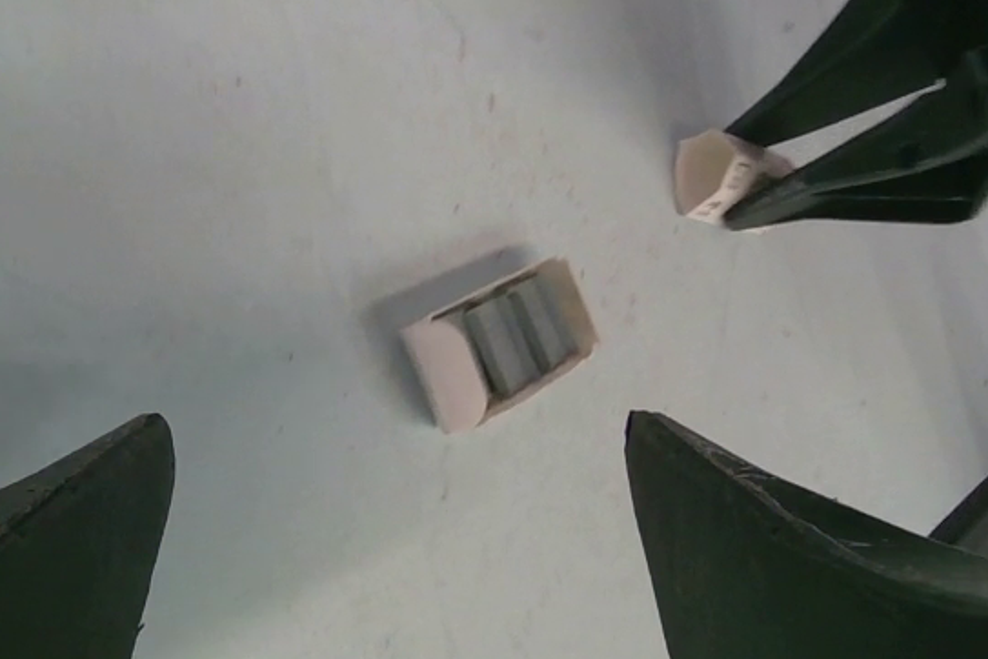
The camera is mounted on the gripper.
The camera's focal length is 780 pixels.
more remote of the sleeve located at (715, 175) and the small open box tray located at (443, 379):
the sleeve
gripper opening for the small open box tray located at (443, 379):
33 mm
